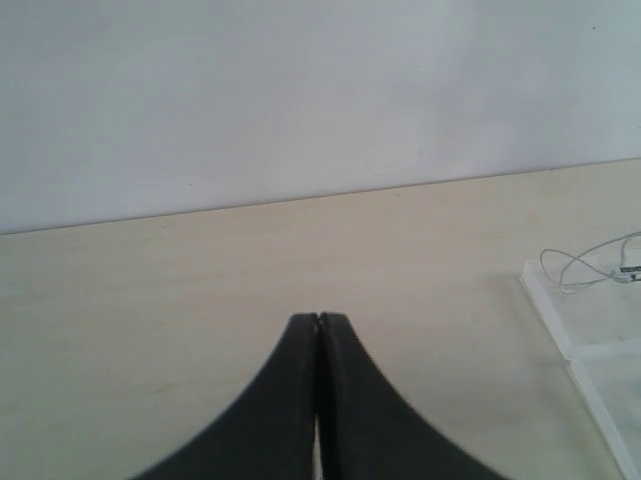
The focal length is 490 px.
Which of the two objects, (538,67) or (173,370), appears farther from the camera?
(538,67)

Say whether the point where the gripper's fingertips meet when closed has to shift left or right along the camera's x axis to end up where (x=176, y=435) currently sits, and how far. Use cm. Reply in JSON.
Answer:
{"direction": "left", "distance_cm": 10.7}

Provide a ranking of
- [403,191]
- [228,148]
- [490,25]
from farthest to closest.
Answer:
[403,191]
[228,148]
[490,25]

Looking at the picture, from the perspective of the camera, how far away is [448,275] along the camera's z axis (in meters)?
0.476

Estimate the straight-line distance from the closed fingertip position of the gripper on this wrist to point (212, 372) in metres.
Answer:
0.318

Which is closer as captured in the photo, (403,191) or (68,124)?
(68,124)

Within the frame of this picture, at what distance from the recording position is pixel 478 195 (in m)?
0.562

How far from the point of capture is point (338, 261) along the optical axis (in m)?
0.496

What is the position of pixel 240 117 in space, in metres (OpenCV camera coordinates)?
(-0.078, -0.100, 0.493)

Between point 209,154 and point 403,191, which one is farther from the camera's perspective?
point 403,191

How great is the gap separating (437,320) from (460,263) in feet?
0.248

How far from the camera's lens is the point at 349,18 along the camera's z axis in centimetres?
43.9

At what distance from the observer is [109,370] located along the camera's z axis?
0.416 metres

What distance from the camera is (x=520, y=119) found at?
54.1cm

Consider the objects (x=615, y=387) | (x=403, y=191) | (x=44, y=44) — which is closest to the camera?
(x=615, y=387)

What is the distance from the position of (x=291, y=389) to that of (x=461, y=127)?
49.9 cm

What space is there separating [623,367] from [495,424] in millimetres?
119

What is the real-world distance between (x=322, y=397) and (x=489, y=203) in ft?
1.617

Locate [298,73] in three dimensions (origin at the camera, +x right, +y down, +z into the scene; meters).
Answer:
(-0.019, -0.137, 0.469)

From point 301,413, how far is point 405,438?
1.6 centimetres

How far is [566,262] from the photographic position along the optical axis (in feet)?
1.562

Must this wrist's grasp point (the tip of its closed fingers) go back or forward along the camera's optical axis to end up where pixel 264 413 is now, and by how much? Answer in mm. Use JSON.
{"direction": "back", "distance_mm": 45}

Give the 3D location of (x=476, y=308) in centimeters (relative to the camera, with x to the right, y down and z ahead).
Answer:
(14.2, 8.2, 44.5)

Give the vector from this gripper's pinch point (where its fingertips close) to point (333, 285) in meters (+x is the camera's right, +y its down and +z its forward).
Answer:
(0.012, 0.033, 0.353)

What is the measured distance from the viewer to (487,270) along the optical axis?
0.477 metres

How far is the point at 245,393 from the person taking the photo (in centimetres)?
8.1

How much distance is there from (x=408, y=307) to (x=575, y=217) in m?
0.222
